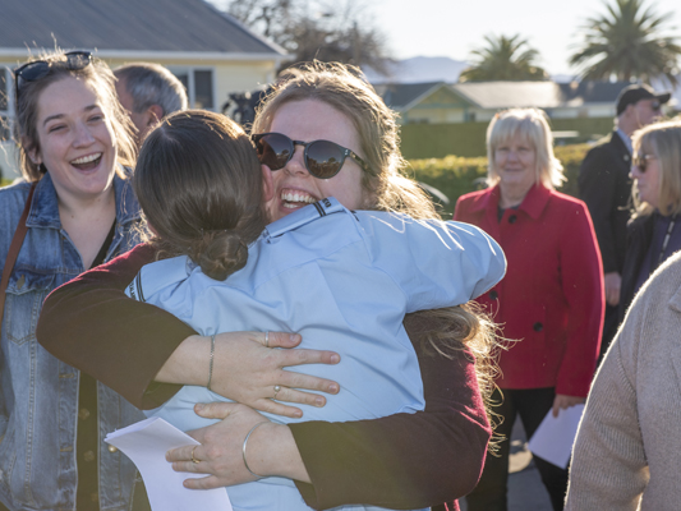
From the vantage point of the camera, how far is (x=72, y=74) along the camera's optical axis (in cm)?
259

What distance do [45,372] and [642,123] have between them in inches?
224

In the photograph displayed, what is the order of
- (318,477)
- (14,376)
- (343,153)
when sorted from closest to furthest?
(318,477)
(343,153)
(14,376)

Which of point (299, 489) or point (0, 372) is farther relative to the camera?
point (0, 372)

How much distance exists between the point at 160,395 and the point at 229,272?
1.10ft

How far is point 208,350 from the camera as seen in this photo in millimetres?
1534

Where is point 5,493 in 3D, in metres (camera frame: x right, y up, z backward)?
(-1.12, -0.80, -2.34)

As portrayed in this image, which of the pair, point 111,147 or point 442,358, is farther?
point 111,147

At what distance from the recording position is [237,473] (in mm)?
1493

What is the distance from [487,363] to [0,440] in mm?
1600

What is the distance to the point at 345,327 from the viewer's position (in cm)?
146

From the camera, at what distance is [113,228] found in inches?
101

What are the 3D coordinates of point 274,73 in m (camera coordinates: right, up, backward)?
(-2.25, 6.16, -23.84)

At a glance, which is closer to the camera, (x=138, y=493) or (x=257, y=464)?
(x=257, y=464)

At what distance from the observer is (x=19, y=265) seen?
93.3 inches

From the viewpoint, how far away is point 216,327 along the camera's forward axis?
5.23ft

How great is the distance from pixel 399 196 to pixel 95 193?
3.86 ft

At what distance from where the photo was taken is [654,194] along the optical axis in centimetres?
438

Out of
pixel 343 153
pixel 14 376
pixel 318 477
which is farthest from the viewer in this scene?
pixel 14 376

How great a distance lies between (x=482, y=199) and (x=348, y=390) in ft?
9.94

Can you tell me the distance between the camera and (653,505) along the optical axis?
169cm

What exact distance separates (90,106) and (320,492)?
178cm

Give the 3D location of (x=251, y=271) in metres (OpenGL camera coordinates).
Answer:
(-0.19, -0.03, -1.53)
